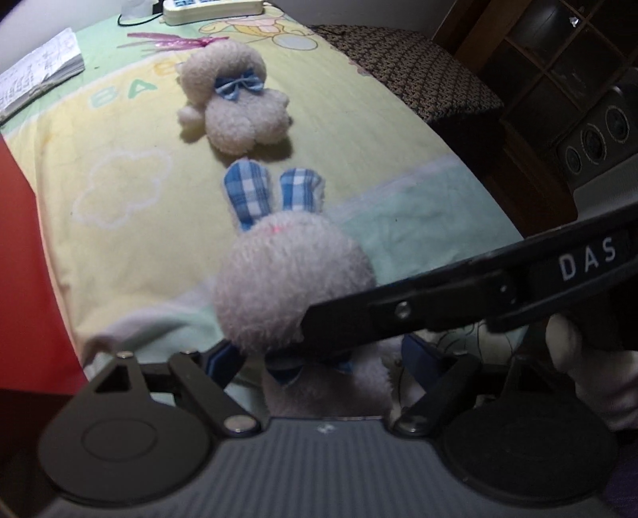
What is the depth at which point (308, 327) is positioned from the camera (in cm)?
10.7

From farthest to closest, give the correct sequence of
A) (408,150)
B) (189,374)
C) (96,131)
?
(408,150) > (96,131) > (189,374)

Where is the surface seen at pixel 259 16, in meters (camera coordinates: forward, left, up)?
(0.366, 0.120, 0.429)

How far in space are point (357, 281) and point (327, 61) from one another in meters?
0.359

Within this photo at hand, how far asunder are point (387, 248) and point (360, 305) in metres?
0.149

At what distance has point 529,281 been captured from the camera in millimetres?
60

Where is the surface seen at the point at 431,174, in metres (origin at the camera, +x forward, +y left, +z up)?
(0.296, -0.110, 0.097)

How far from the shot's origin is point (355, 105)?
0.309 metres

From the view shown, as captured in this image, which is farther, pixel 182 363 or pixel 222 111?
pixel 222 111

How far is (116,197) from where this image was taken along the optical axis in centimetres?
18.8

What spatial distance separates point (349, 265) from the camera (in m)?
0.124

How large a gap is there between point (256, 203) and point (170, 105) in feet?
0.610

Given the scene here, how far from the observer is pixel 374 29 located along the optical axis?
0.753m

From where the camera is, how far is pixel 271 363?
0.119 meters

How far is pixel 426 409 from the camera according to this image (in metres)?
0.066

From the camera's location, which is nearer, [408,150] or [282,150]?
[282,150]

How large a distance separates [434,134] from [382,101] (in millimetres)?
78

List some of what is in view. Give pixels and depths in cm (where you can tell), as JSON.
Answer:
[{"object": "open notebook", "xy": [40, 71]}, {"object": "cloth-covered desk", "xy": [119, 223], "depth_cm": 18.1}, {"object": "blue bow", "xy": [229, 87], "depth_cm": 20.6}, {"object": "patterned stool", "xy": [403, 67], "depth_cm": 66.9}, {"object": "white plush rabbit", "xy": [294, 279], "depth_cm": 11.8}]
